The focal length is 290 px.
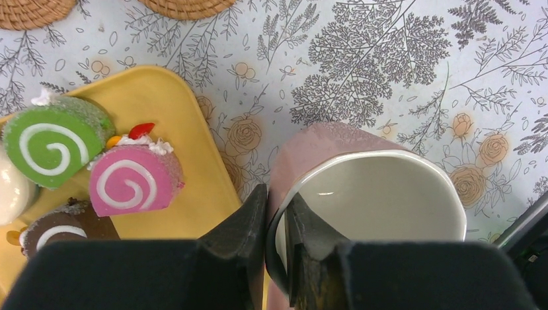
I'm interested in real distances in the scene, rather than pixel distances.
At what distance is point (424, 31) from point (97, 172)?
269 millimetres

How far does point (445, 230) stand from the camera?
0.136m

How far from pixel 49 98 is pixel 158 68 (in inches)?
2.74

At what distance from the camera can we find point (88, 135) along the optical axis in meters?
0.190

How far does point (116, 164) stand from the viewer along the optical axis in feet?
0.641

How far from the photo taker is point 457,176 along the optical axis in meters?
0.252

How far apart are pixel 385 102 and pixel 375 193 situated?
0.367 ft

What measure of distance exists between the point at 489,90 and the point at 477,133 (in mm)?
37

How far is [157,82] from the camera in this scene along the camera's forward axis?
219mm

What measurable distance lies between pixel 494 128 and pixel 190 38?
267 millimetres

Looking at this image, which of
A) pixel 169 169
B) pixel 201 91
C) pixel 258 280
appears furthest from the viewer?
pixel 201 91

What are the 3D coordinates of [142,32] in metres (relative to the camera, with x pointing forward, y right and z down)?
(0.217, -0.099, -0.092)

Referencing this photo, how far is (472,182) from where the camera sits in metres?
0.253

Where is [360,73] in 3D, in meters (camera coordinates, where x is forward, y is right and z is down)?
(0.231, 0.070, -0.066)

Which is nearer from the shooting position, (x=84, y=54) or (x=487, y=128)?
(x=84, y=54)

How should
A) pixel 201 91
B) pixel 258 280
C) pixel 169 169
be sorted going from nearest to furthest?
pixel 258 280 < pixel 169 169 < pixel 201 91

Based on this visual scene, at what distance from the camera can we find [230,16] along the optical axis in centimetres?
21.8

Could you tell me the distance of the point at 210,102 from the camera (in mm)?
228

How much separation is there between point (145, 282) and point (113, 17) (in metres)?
0.241

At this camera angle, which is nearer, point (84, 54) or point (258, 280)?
point (258, 280)

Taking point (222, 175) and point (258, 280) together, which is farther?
point (222, 175)

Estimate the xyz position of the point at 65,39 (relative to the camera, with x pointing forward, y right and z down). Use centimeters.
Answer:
(21.4, -15.6, -8.6)

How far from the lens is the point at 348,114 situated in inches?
9.30
